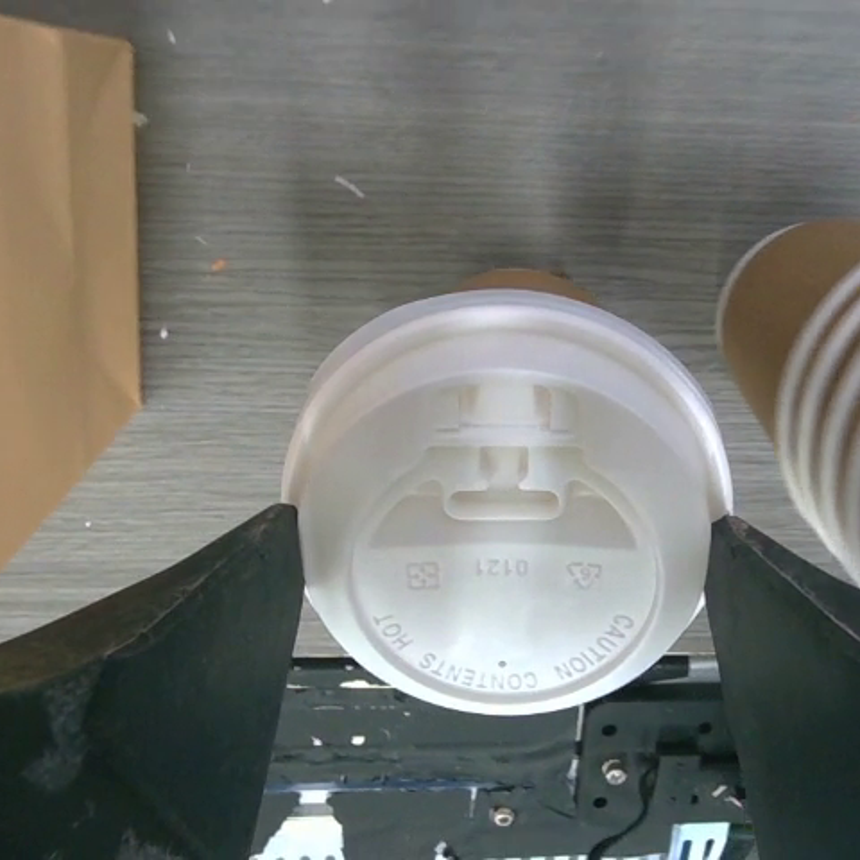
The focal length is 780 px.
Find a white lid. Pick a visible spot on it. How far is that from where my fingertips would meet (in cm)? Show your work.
Where the fingertips would meet: at (505, 534), depth ≈ 14.9 cm
White lid: at (506, 475), depth ≈ 13.3 cm
Ahead = object depth - fingertip depth = 13.3 - 14.9 = -1.6 cm
Right of the fingertips ≈ 0.0 cm
Down from the fingertips ≈ -1.2 cm
Straight-line distance = √(ahead² + right² + down²) = √((-1.6)² + 0.0² + (-1.2)²) = 2.0 cm
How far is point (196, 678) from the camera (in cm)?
9.6
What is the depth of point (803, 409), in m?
0.163
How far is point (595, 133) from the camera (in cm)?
23.5
